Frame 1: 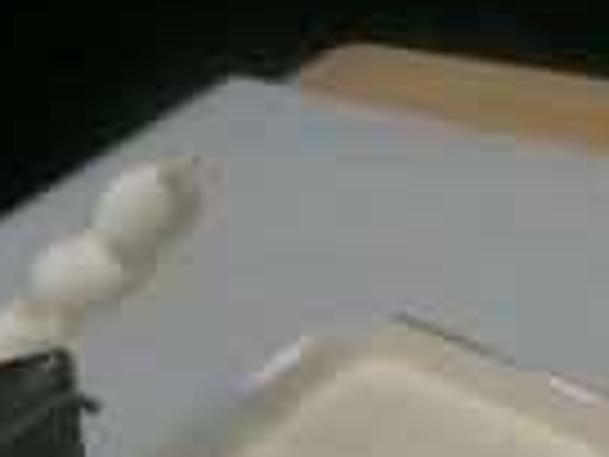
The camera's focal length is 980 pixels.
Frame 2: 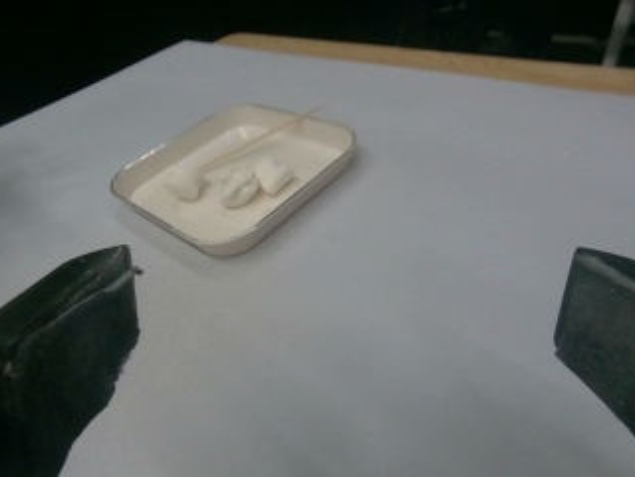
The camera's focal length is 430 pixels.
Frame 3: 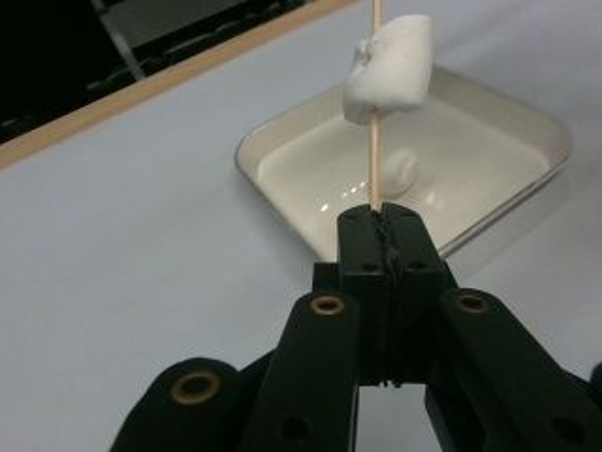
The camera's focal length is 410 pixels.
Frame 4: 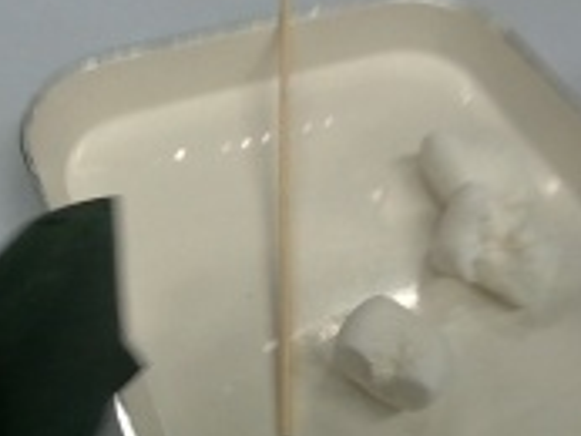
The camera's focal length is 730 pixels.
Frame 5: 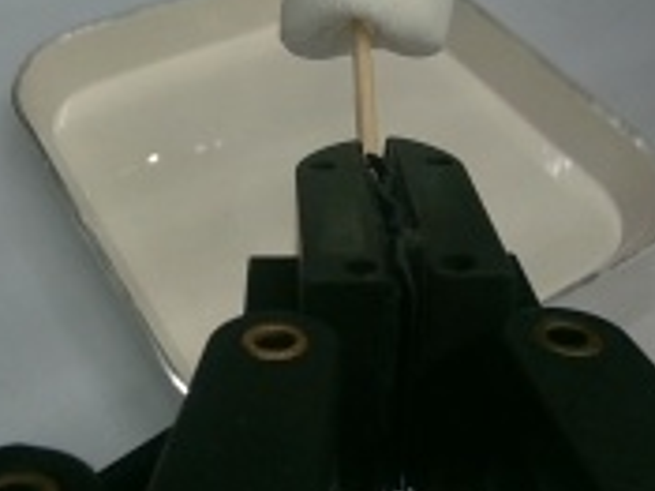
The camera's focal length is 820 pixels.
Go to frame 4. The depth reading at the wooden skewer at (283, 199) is 0.198 metres.
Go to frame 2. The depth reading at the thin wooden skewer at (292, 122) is 0.363 metres.
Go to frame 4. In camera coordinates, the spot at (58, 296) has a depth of 0.072 metres.
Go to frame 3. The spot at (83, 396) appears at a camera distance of 0.191 metres.
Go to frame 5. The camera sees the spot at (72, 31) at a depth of 0.243 metres.
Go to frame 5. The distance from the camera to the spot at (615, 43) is 0.295 metres.
